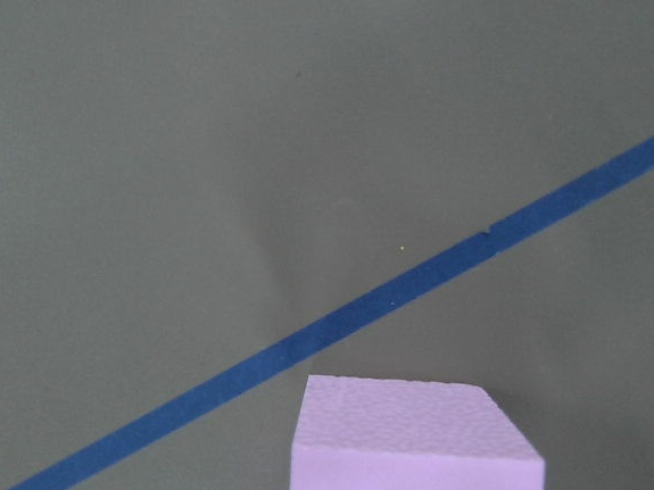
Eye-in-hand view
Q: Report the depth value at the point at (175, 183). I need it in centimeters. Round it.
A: 18 cm
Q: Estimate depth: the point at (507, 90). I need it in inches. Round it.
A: 7 in
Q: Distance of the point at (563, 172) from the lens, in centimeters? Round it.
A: 18 cm
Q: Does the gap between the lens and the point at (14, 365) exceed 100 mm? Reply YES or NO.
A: YES
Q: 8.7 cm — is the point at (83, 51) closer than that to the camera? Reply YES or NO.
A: NO
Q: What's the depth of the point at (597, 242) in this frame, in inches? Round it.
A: 7 in
